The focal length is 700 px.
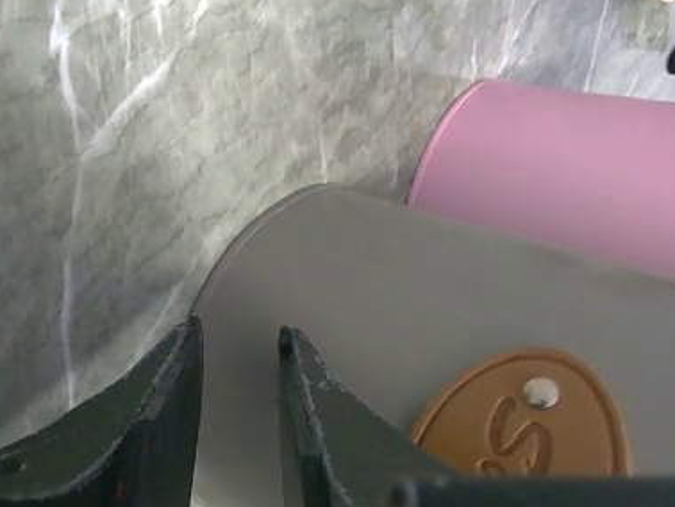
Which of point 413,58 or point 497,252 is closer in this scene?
point 497,252

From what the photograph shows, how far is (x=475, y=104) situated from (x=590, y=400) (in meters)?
0.15

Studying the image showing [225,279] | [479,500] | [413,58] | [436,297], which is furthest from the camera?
[413,58]

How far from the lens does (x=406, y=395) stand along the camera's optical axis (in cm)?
13.7

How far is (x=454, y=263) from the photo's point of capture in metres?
0.16

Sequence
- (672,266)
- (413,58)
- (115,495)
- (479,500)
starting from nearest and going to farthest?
(479,500)
(115,495)
(672,266)
(413,58)

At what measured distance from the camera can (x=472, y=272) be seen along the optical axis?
15.4 centimetres

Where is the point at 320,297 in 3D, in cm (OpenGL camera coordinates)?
(-0.4, -1.0, -16.1)

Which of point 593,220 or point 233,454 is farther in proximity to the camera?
point 593,220

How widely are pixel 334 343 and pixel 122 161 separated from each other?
60 millimetres

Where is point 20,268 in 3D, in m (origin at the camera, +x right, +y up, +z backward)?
(-0.062, -0.003, -0.131)

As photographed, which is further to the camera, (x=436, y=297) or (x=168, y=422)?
(x=436, y=297)

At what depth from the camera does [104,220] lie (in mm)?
145

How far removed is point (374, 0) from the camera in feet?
0.66

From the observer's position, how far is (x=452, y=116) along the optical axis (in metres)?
0.25

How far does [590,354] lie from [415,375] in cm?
3.2

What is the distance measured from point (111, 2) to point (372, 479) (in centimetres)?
10.5

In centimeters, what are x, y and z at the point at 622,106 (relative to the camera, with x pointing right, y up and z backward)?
(9.1, 4.7, -23.4)

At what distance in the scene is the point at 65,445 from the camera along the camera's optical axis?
81 millimetres

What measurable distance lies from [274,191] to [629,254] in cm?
10.5

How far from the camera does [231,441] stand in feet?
0.54

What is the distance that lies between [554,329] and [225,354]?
75 mm

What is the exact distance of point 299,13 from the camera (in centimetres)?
17.7
